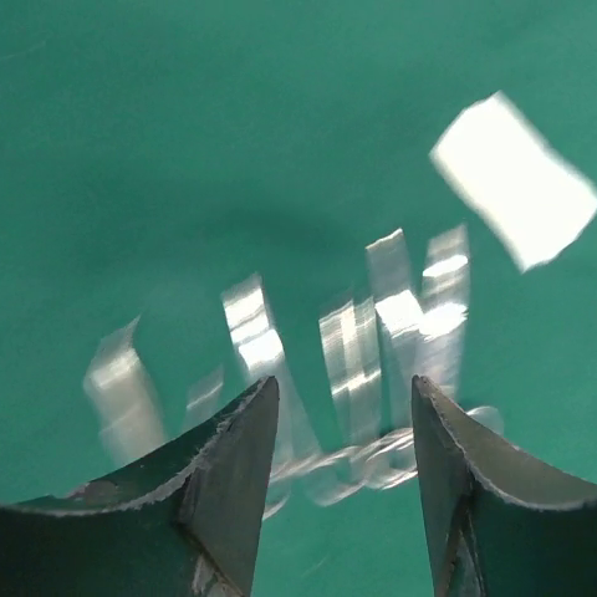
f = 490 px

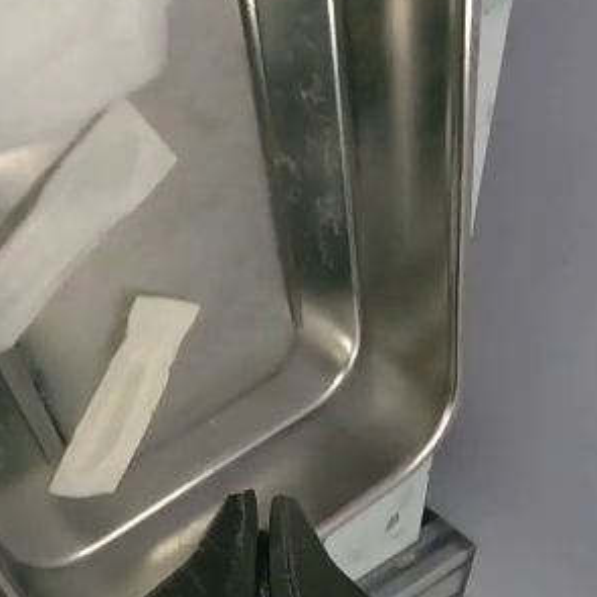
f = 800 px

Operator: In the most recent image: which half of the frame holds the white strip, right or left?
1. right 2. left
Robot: 2.
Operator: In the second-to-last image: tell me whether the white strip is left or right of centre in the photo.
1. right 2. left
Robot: 1.
